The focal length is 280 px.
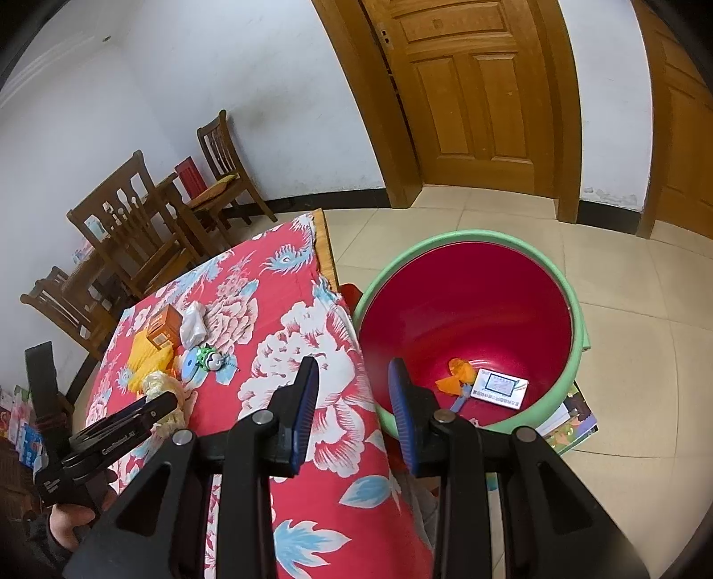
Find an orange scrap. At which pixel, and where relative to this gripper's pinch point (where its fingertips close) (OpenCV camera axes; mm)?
(459, 372), offset (180, 96, 306)

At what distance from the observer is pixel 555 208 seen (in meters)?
1.015

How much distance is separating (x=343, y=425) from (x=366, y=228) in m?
1.310

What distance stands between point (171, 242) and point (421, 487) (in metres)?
1.298

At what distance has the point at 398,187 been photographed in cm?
134.1

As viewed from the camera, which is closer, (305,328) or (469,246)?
(305,328)

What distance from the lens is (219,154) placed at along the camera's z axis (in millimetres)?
1604

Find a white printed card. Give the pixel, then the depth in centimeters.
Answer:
(501, 388), 37.7 centimeters

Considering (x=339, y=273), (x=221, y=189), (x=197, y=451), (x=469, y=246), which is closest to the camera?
(x=197, y=451)

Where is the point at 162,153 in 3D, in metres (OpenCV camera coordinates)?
(-1.871, -1.384, 1.929)

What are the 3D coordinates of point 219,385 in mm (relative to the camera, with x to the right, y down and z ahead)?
(-142, 95, 254)

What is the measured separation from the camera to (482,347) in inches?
16.43

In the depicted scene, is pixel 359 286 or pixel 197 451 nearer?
pixel 197 451

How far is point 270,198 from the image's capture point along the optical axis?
1.911 meters

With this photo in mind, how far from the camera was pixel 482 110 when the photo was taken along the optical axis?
0.988 meters

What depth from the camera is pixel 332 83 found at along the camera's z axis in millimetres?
1022

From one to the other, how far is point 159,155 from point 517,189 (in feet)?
9.716

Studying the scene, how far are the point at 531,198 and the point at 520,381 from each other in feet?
3.915

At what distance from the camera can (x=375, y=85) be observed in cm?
101.7
